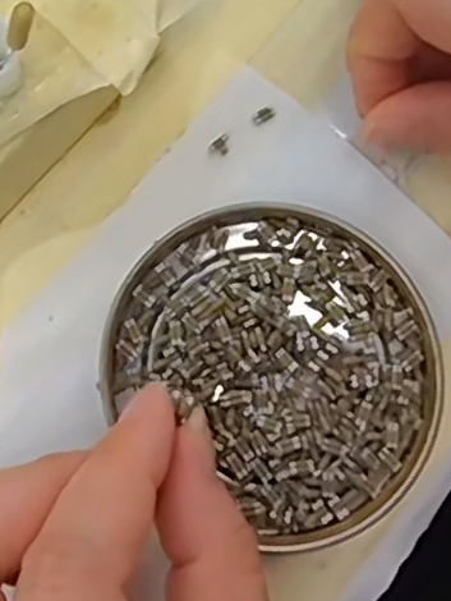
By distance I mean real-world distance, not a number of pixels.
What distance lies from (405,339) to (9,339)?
99mm

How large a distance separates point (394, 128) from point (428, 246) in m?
0.03

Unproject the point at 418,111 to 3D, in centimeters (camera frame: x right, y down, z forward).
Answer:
(4.7, -4.6, 18.9)

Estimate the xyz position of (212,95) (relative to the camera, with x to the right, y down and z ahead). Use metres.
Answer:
(-0.003, -0.055, 0.203)

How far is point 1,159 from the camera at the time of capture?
0.552ft

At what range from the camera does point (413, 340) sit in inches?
7.80

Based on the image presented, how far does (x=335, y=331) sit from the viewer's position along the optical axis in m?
0.20

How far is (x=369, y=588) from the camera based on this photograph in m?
0.20

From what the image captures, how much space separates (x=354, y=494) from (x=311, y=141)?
0.289 ft

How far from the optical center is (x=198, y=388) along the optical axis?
191 millimetres

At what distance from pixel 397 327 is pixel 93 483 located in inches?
3.56

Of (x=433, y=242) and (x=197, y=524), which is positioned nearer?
(x=197, y=524)

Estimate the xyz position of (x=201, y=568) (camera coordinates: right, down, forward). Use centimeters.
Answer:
(-0.5, 5.0, 15.4)

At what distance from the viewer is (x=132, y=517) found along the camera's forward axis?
14.0cm

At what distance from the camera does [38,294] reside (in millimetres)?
196

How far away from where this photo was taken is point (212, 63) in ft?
0.67

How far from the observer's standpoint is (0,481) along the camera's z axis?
146 millimetres

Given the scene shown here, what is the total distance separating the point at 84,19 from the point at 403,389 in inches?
4.58

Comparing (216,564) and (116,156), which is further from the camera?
(116,156)

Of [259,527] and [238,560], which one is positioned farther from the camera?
[259,527]

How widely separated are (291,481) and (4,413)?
7.2 centimetres
